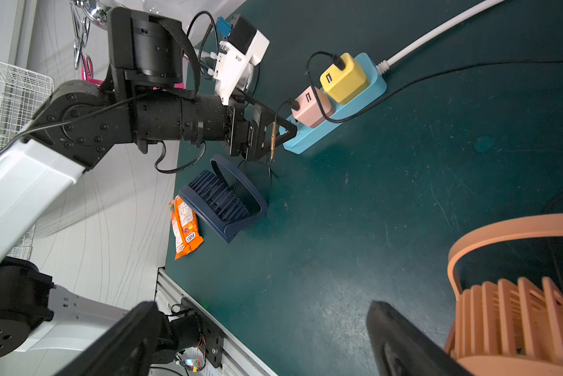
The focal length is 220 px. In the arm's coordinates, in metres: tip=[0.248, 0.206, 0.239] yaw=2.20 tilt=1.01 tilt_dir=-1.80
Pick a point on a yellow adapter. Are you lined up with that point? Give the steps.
Yellow adapter: pixel (344, 84)
Going straight down, the gripper lands at: (401, 276)
Gap right in the picture ≈ -0.018 m
Gap up in the picture ≈ 0.206 m
Picture right, in the arm's axes = (cos(yaw), sin(yaw)) = (cos(2.20), sin(2.20)) = (-0.589, 0.808)
Picture up, in the arm's axes = (-sin(yaw), cos(yaw)) = (-0.808, -0.589)
Move = gap right · picture right + gap up · picture up = -0.018 · (-0.589, 0.808) + 0.206 · (-0.808, -0.589) = (-0.156, -0.136) m
Goal = tip + move = (0.248, 0.206) + (-0.156, -0.136) = (0.092, 0.070) m
Distance to move = √((-0.156)² + (-0.136)²) = 0.207 m
Lined up (within 0.02 m)? 0.207 ≥ 0.02, so no
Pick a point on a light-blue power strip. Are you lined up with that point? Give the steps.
Light-blue power strip: pixel (309, 136)
Going straight down, the gripper lands at: (401, 276)
Gap right in the picture ≈ -0.092 m
Gap up in the picture ≈ 0.182 m
Picture right, in the arm's axes = (cos(yaw), sin(yaw)) = (cos(2.20), sin(2.20)) = (-0.589, 0.808)
Picture up, in the arm's axes = (-sin(yaw), cos(yaw)) = (-0.808, -0.589)
Move = gap right · picture right + gap up · picture up = -0.092 · (-0.589, 0.808) + 0.182 · (-0.808, -0.589) = (-0.093, -0.182) m
Goal = tip + move = (0.248, 0.206) + (-0.093, -0.182) = (0.155, 0.024) m
Distance to move = √((-0.093)² + (-0.182)²) = 0.204 m
Lined up (within 0.02 m)? 0.204 ≥ 0.02, so no
